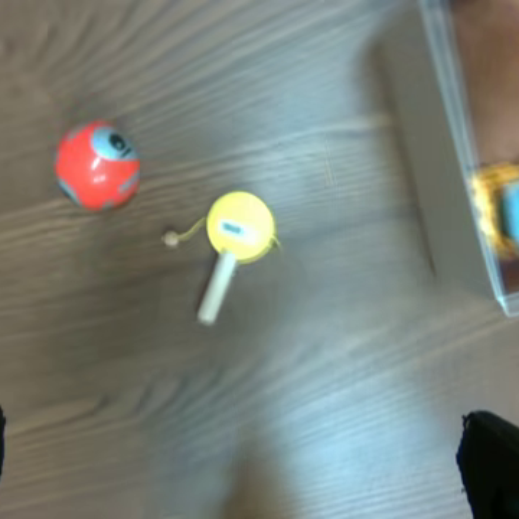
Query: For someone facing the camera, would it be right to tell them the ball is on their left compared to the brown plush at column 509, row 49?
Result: no
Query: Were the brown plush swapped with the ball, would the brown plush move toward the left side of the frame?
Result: yes
